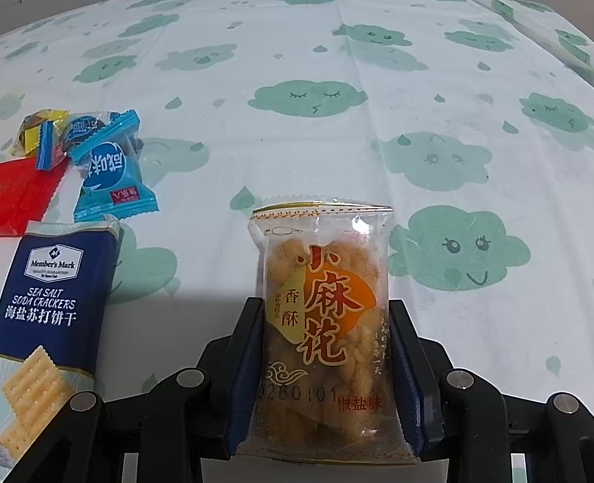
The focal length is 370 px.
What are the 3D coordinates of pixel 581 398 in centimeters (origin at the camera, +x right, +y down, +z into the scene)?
(10.8, 6.4, 10.1)

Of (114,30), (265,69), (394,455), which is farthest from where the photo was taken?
(114,30)

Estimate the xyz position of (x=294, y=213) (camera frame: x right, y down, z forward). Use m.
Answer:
(-0.001, -0.010, 0.135)

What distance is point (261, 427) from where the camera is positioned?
0.328 feet

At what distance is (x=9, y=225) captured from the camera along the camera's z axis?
5.94 inches

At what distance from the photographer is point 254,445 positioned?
99 millimetres

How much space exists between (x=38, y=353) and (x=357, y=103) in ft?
0.689

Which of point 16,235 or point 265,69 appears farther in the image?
point 265,69

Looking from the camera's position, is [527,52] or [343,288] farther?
[527,52]

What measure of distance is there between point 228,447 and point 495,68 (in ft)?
1.015

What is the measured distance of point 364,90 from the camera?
0.218 metres

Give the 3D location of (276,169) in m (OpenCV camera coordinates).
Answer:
(-0.010, -0.035, 0.178)

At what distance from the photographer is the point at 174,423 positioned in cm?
6.5

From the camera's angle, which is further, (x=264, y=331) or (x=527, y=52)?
(x=527, y=52)

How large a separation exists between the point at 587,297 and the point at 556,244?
0.101 feet

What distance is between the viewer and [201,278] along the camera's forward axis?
0.143 m

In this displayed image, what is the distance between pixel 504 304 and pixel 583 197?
9.7cm

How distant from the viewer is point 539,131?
0.193m

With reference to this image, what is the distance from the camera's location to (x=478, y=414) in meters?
0.063

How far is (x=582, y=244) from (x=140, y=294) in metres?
0.206

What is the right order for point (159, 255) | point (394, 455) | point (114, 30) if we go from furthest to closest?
point (114, 30) → point (159, 255) → point (394, 455)

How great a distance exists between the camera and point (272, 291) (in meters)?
0.117

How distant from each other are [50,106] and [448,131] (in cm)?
30.0
